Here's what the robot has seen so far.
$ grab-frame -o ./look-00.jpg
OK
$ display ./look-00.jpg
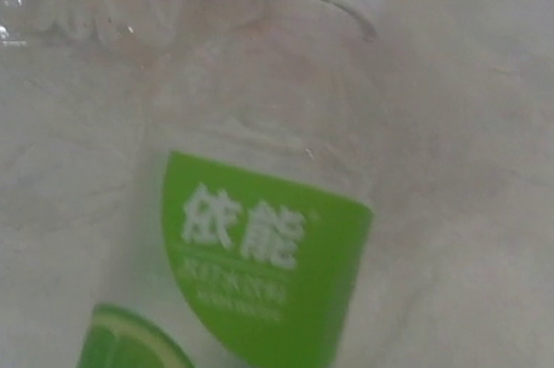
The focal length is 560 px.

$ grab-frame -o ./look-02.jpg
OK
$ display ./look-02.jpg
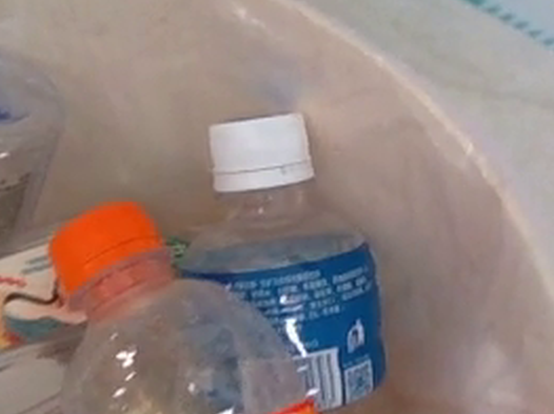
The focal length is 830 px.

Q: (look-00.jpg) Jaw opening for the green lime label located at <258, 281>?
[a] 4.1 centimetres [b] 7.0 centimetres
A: a
